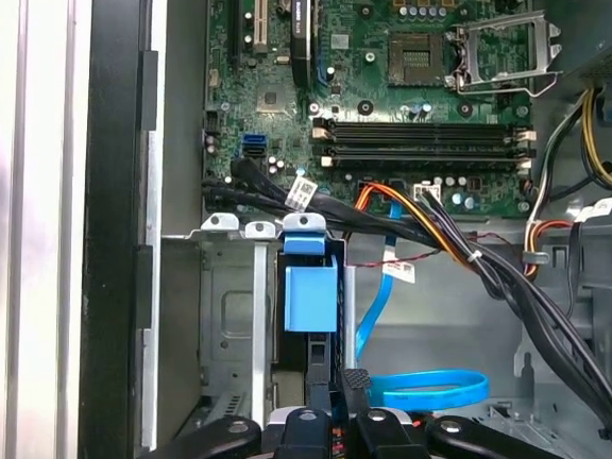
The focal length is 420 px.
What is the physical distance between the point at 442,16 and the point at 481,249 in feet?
0.59

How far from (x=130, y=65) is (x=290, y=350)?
0.13 metres

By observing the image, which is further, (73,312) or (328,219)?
(73,312)

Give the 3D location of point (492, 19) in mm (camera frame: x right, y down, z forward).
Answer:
(135, -152, 301)

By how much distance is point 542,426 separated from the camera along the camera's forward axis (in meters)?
0.29

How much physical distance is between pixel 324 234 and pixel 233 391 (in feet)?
0.66

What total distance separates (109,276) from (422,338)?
0.805 ft

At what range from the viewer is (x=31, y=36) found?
0.34 m

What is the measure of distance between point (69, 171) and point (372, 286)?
25.7cm

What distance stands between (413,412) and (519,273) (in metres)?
0.13

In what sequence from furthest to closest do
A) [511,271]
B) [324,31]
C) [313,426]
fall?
[324,31] → [511,271] → [313,426]

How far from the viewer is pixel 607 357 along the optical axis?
0.973ft

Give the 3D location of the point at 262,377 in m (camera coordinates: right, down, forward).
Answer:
(-0.018, 0.061, 0.173)

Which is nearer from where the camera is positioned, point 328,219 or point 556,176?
point 328,219

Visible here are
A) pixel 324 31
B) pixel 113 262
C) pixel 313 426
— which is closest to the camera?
pixel 313 426

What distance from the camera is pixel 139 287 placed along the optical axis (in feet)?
0.52

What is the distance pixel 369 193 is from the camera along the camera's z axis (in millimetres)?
280

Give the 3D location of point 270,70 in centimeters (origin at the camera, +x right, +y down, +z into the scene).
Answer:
(-2.7, -12.0, 31.6)

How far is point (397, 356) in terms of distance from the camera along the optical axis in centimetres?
32.6

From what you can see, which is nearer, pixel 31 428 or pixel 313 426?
pixel 313 426

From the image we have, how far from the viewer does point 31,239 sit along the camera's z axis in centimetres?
33.3

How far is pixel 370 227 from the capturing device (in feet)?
0.83

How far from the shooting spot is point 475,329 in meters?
0.33
